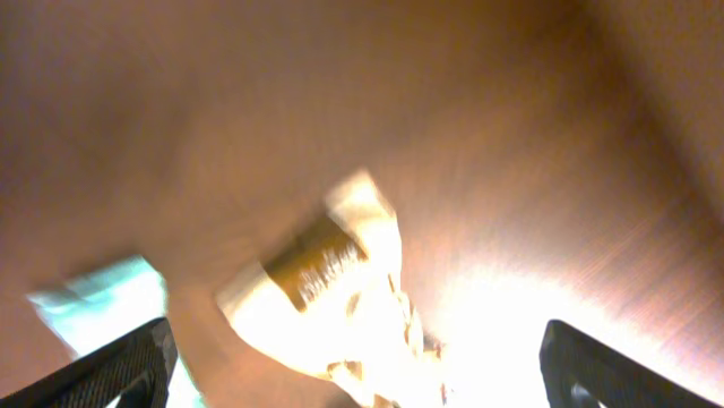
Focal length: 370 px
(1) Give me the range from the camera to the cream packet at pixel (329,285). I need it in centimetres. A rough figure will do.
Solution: Its depth is about 28 centimetres.
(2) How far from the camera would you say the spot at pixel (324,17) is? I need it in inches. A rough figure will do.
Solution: It's about 12 inches away.
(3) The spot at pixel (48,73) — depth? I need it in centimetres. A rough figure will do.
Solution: Roughly 28 centimetres from the viewpoint.
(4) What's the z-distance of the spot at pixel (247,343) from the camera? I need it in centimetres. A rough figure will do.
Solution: It's roughly 29 centimetres from the lens.
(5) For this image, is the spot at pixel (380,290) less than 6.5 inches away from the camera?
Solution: Nope
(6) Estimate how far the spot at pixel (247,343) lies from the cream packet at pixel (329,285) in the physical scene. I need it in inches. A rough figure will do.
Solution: About 3 inches.
